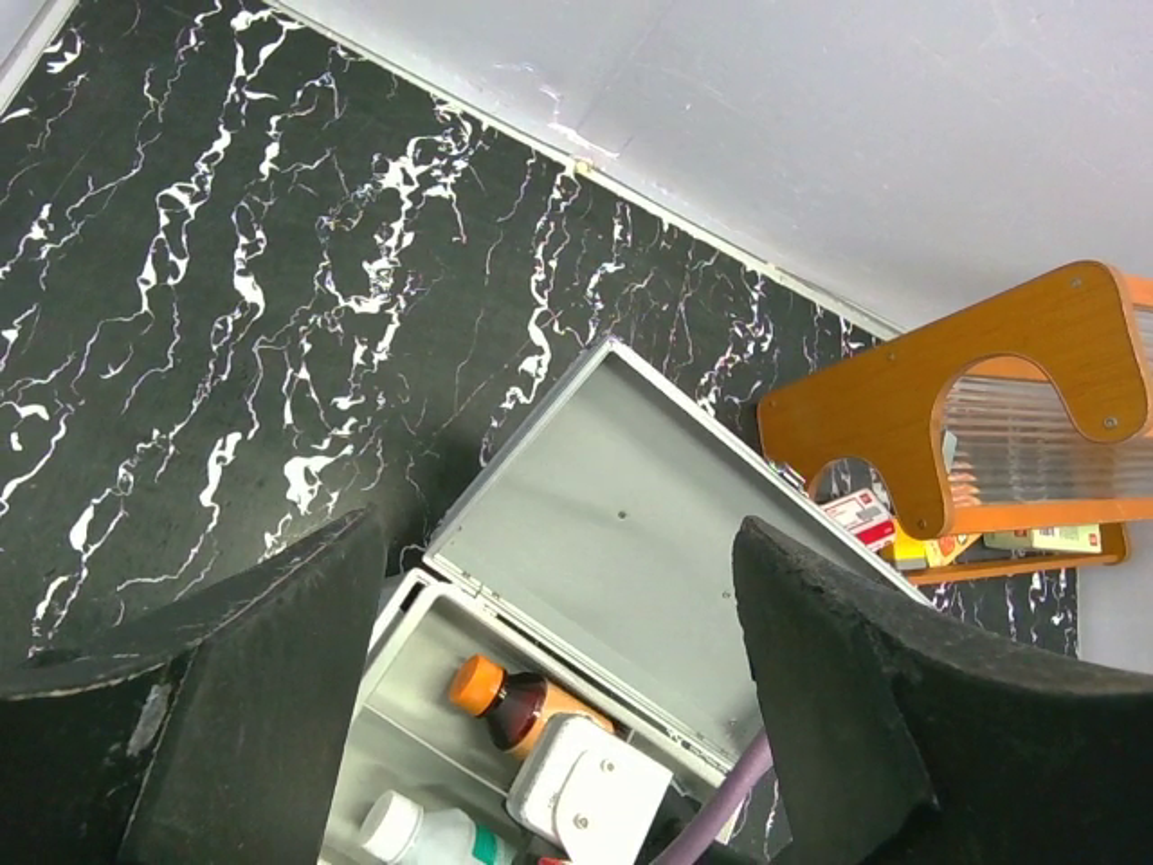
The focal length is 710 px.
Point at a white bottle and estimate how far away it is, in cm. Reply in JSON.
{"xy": [399, 833], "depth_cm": 33.8}
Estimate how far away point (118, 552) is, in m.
0.425
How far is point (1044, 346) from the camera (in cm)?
42.7
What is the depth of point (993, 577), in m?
0.753
